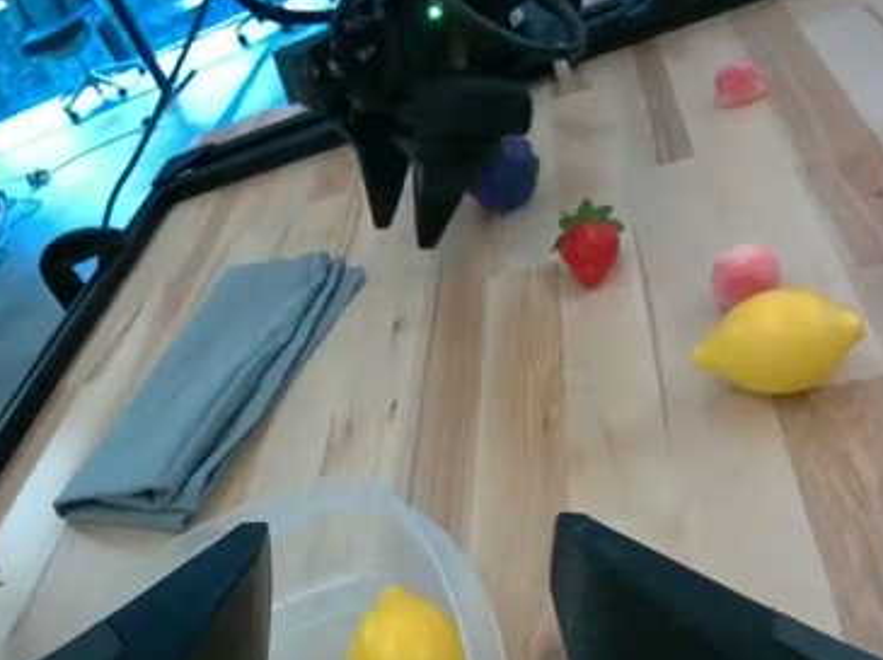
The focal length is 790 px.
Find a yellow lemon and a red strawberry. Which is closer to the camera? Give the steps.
Yellow lemon: at (780, 339), depth ≈ 31.7 cm
Red strawberry: at (586, 242), depth ≈ 43.5 cm
Depths: 31.7 < 43.5
Answer: yellow lemon
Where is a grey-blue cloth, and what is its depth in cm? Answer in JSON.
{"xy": [141, 484], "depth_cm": 44.0}
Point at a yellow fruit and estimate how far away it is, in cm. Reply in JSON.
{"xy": [405, 649], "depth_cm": 26.9}
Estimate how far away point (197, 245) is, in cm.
72.9
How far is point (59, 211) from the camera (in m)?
3.902
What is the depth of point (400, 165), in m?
0.532
